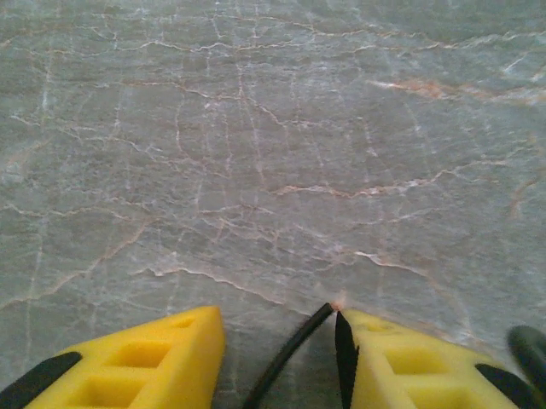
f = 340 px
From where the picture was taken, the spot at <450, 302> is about 106mm away.
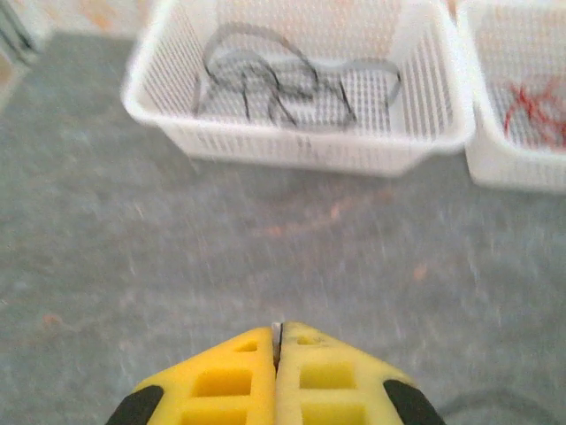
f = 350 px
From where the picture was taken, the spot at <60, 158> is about 428mm away.
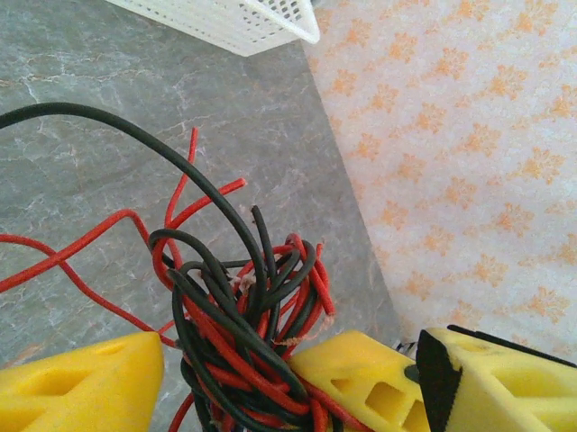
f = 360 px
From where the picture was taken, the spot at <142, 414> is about 83mm away.
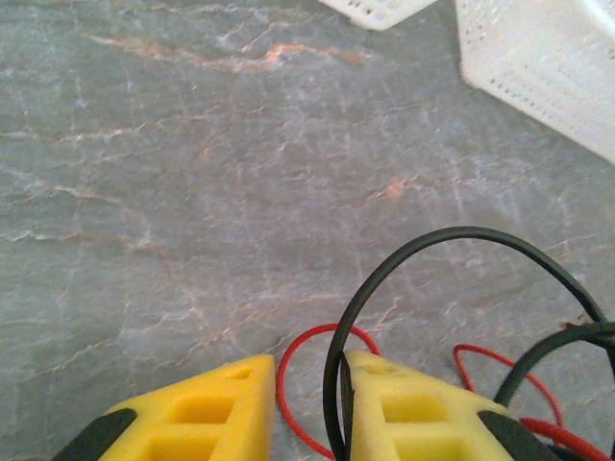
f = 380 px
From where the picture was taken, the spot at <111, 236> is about 158mm away.
